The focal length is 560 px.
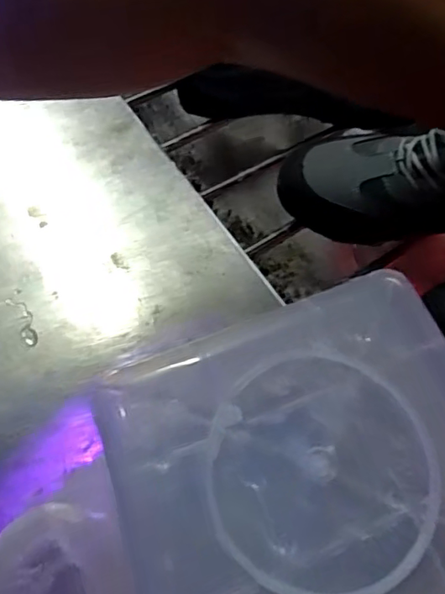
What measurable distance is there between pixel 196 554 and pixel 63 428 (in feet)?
0.670

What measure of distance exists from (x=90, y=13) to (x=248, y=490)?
0.617ft

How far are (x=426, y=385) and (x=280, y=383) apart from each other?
0.059 m

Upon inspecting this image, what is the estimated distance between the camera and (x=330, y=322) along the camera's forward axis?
0.802 ft

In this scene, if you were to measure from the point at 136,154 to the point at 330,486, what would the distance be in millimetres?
345

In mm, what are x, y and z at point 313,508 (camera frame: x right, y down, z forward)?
(34, 77, 219)

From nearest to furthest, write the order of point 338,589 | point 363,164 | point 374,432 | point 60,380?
point 338,589, point 374,432, point 60,380, point 363,164

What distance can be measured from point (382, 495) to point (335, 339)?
0.061 meters

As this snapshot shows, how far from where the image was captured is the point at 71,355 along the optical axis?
0.410 meters

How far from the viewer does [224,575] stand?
0.209 m

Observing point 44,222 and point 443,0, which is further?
point 44,222

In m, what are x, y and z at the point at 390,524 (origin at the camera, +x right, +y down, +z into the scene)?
(0.061, 0.081, 0.215)

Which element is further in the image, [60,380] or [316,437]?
[60,380]

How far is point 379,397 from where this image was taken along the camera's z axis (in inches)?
9.09

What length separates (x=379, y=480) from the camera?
0.727 feet

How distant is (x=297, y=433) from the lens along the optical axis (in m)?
0.229

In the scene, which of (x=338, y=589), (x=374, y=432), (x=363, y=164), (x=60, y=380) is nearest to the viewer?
(x=338, y=589)

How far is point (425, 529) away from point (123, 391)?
124mm

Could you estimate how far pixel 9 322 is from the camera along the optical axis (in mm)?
417

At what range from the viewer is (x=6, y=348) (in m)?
0.409

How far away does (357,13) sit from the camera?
22.6 cm

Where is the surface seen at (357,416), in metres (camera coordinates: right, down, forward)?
(0.054, 0.046, 0.230)
